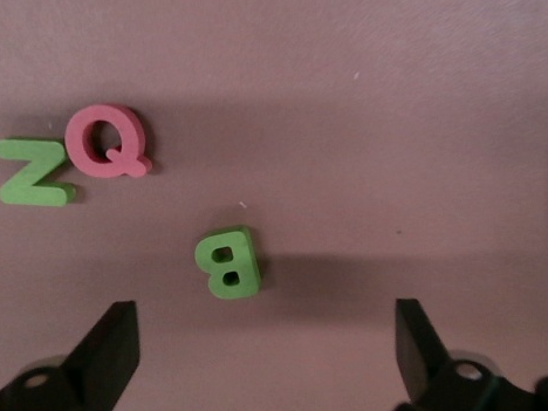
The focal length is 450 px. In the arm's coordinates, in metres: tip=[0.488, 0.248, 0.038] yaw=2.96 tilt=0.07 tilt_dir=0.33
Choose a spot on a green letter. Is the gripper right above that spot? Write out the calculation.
Green letter: pixel (225, 254)
Going straight down, the gripper lands at: (277, 259)
Offset right in the picture ≈ -0.024 m
Offset up in the picture ≈ 0.003 m
Picture right, in the arm's axes = (cos(yaw), sin(yaw)) = (cos(2.96), sin(2.96)) = (-0.984, 0.181)
Picture up, in the arm's axes = (-sin(yaw), cos(yaw)) = (-0.181, -0.984)
Move = offset right × picture right + offset up × picture up = -0.024 × (-0.984, 0.181) + 0.003 × (-0.181, -0.984) = (0.023, -0.007) m
New position = tip + move = (0.488, 0.248) + (0.023, -0.007) = (0.511, 0.241) m
Distance to move = √(0.023² + (-0.007)²) = 0.024 m
Lined up (within 0.02 m)? 0.024 ≥ 0.02, so no
